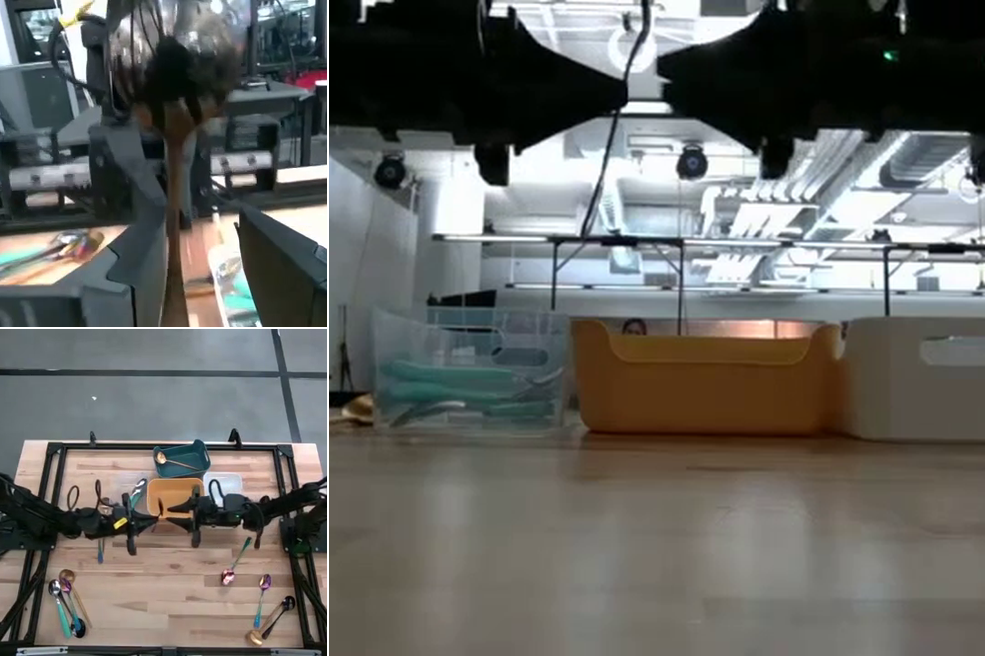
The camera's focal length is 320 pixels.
[request] Which way in the onboard image, up or down, gets the tool pointing at the shiny bowl at (x=175, y=34)?
[reply] up
[request] What's the lateral misalignment of the shiny bowl at (x=175, y=34) relative to the jaws, in centimeters? Digits only. Positive means right.
[reply] -1
